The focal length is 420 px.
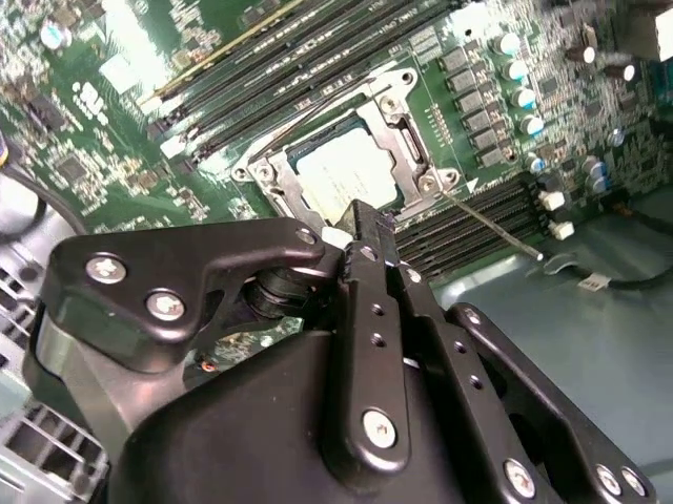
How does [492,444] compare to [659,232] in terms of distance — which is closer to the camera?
[492,444]

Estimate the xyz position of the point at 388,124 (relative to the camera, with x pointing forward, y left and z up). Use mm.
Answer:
(201, -26, 61)

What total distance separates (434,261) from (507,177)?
0.060 metres

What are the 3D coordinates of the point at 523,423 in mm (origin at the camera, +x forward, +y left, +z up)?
(100, -46, -42)

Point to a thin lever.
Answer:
(510, 236)

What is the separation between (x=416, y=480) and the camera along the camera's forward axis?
65 millimetres

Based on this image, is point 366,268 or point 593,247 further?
point 593,247

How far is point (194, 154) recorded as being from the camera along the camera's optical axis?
19.8 cm

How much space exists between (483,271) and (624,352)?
8.8cm

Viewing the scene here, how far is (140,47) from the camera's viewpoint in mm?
185

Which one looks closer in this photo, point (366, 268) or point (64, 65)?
point (366, 268)

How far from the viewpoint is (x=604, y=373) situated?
0.556 ft

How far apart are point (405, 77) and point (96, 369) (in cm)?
17.8

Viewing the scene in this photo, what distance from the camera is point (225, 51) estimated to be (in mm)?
185

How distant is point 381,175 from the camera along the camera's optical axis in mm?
209

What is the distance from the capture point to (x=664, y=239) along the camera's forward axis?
198mm

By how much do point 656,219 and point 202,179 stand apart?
0.745 ft

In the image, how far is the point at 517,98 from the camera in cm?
19.2
